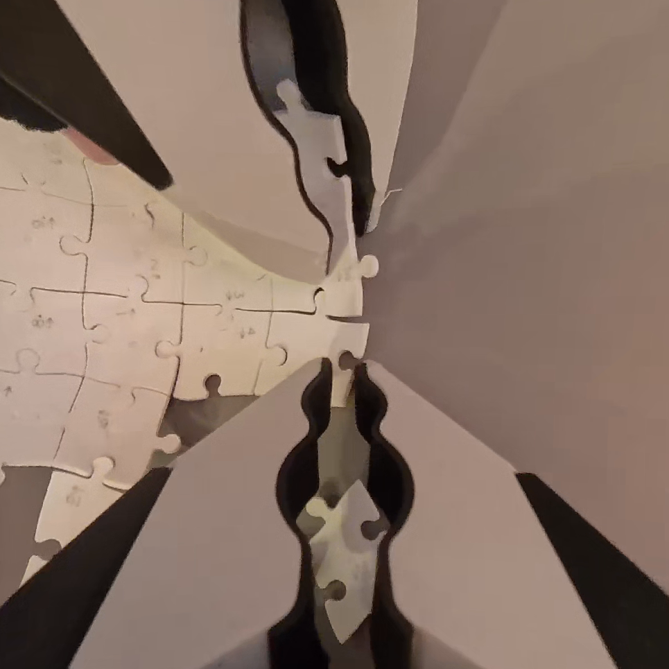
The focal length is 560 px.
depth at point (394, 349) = 15.4cm.
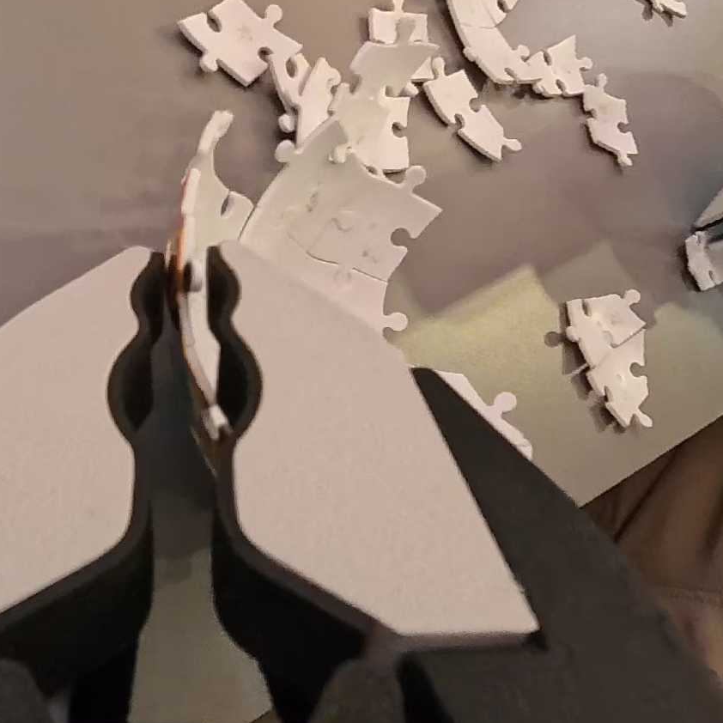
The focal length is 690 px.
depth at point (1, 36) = 15.3cm.
